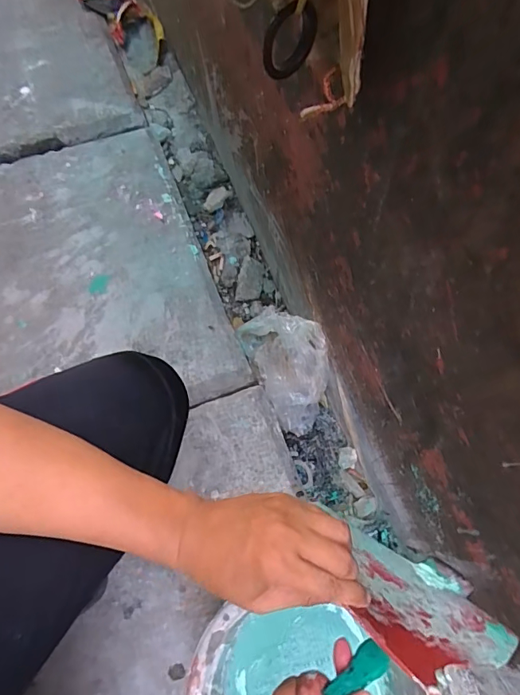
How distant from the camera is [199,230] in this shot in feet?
3.043

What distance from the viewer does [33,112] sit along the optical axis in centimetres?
100.1

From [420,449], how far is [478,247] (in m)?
0.279

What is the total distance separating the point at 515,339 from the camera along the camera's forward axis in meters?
0.278

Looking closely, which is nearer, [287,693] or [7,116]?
[287,693]

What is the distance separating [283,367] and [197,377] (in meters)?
0.141

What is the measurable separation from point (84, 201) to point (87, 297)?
0.219 meters

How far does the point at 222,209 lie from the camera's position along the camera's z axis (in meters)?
0.928

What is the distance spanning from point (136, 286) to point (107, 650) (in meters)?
0.544

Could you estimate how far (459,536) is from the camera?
1.535ft

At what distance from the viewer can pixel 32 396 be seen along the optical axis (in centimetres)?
43.9

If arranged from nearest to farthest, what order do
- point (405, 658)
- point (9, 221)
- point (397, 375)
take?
1. point (405, 658)
2. point (397, 375)
3. point (9, 221)

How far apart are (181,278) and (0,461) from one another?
1.736ft

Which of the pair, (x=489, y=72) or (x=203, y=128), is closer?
(x=489, y=72)

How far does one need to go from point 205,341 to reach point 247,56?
41.0cm

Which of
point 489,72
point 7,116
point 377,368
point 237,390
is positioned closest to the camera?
point 489,72

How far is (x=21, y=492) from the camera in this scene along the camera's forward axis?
1.047 feet

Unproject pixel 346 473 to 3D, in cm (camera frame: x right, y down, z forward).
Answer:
(14.9, 21.6, 75.7)

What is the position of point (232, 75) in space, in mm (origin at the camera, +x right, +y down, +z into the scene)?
(-37, -387, 650)

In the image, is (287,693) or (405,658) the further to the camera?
(287,693)

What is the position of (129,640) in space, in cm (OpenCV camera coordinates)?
(-17.1, 38.7, 59.7)

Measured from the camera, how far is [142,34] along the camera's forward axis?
117.7 cm

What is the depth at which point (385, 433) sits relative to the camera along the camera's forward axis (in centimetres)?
57.7
